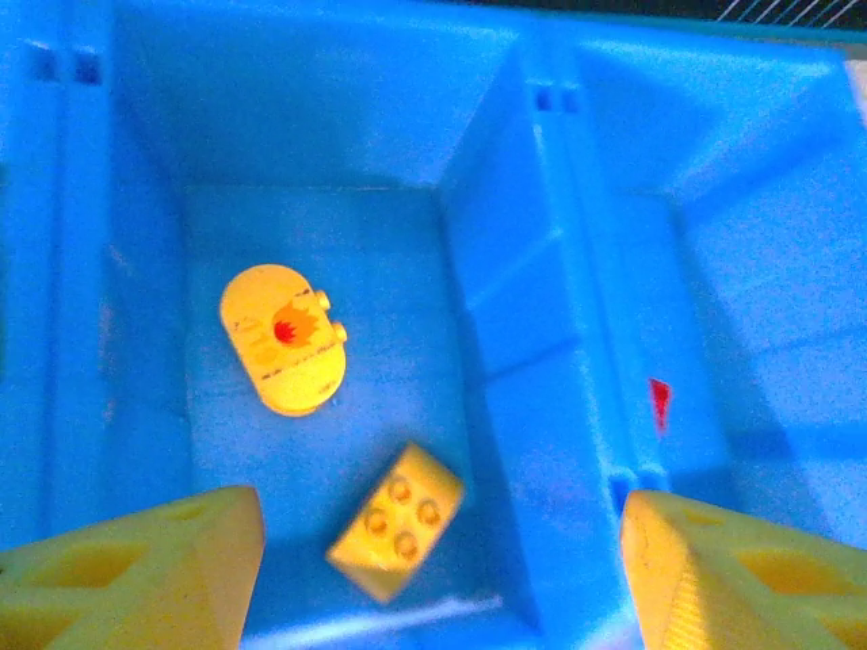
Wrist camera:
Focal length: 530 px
**Question:** Tell me the distance from the viewpoint to the yellow lego brick. I need it in centimeters.
**Answer:** 21.8 cm.

**Question:** Determine the physical width of the yellow lego brick. I need it in centimeters.
**Answer:** 3.3 cm.

**Question:** What length does the yellow lego brick have? I need it in centimeters.
**Answer:** 5.9 cm.

